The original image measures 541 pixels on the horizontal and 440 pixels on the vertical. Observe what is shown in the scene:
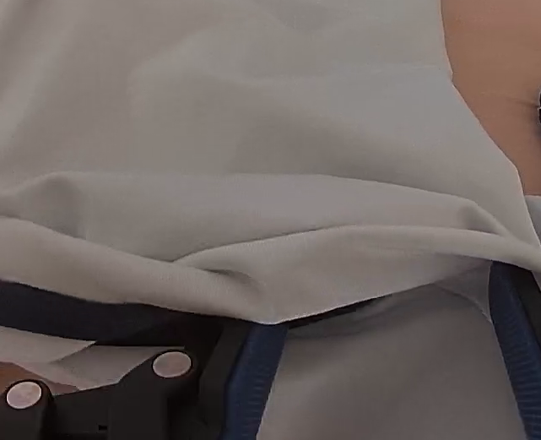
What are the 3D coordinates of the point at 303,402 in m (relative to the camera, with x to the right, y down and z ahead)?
(0.006, 0.044, 0.120)

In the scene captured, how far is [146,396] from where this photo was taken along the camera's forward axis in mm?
78

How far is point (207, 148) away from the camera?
0.151 metres

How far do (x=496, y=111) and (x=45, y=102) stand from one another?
175mm

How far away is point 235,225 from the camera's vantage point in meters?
0.120

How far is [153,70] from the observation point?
0.164m

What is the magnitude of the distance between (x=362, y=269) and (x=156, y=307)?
0.150 feet

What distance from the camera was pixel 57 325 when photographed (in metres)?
0.121

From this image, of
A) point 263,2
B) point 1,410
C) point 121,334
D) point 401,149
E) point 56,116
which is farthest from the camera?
point 263,2

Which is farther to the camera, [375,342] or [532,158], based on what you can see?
[532,158]

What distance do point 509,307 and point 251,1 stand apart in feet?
0.475

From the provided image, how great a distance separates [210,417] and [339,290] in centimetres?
4.2

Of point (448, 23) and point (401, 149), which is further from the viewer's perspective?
point (448, 23)

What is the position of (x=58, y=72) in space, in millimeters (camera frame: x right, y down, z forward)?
(-76, -47, 166)

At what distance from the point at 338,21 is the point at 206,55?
53mm

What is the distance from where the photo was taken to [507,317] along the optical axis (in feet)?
0.313

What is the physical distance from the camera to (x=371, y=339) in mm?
124

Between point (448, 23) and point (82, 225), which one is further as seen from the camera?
point (448, 23)

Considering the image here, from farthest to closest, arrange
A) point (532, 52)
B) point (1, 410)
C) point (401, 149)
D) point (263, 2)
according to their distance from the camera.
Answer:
point (532, 52) → point (263, 2) → point (401, 149) → point (1, 410)

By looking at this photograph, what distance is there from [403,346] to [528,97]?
14.0 centimetres

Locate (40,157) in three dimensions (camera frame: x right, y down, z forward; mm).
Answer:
(-73, -16, 153)

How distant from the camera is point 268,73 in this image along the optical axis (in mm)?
164

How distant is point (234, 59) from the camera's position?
0.167 m
